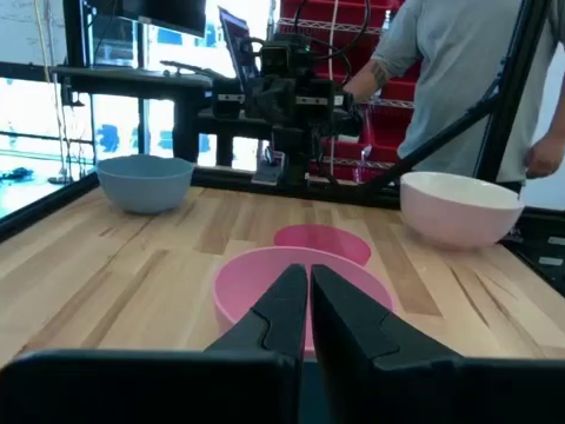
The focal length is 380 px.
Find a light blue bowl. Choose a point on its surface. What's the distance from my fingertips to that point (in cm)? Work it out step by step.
Where the fingertips would meet: pixel (306, 282), depth ≈ 11.0 cm
Light blue bowl: pixel (145, 181), depth ≈ 55.9 cm
Ahead = object depth − fingertip depth = 55.9 − 11.0 = 44.9 cm
Right of the fingertips ≈ -19.4 cm
Down from the fingertips ≈ -6.9 cm
Distance = √(ahead² + right² + down²) = √(44.9² + (-19.4)² + (-6.9)²) = 49.4 cm
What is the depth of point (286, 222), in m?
0.636
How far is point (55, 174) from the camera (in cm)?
297.8
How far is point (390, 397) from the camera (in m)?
0.053
